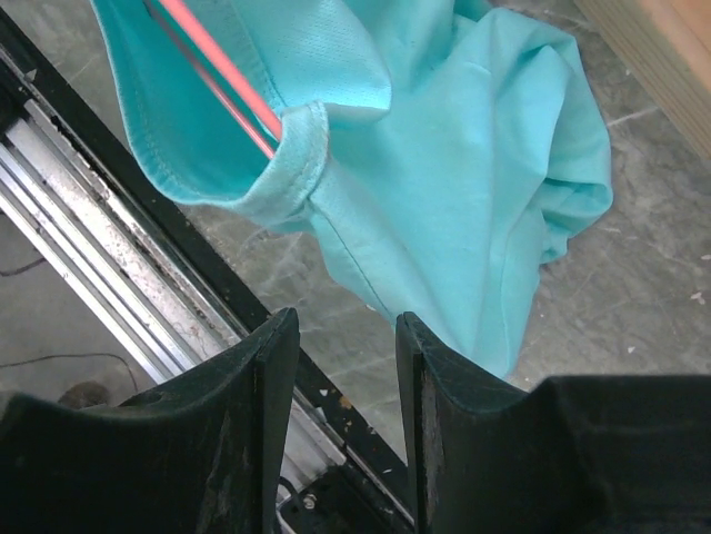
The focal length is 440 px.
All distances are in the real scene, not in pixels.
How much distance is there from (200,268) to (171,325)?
57mm

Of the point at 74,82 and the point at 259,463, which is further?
the point at 74,82

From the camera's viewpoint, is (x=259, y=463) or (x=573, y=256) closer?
(x=259, y=463)

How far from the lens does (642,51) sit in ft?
1.02

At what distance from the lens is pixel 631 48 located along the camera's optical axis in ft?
1.04

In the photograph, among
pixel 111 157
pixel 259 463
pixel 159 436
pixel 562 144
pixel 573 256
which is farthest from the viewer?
pixel 111 157

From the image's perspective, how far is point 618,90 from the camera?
0.34 meters

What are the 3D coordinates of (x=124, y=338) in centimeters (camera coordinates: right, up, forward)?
(-21.6, -6.7, 39.1)

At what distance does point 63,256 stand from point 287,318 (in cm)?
35.9

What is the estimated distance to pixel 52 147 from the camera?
0.38 m

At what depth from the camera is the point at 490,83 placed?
25.7 cm

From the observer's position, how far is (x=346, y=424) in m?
0.40

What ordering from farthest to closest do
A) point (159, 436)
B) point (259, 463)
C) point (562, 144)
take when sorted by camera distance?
point (562, 144) → point (259, 463) → point (159, 436)

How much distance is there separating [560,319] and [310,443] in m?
0.24

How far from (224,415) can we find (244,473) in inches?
0.79

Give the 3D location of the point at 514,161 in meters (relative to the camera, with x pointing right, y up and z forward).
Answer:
(0.096, 0.065, 0.278)

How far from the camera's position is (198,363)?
1.276 ft

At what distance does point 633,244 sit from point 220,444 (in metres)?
0.37

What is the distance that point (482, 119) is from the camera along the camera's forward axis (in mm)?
251

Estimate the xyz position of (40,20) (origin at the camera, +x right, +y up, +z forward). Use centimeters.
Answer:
(-27.4, 20.6, 36.7)

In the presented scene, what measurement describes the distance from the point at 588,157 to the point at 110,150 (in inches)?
15.46

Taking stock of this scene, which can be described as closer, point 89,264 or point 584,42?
point 584,42

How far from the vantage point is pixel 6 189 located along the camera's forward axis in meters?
0.39
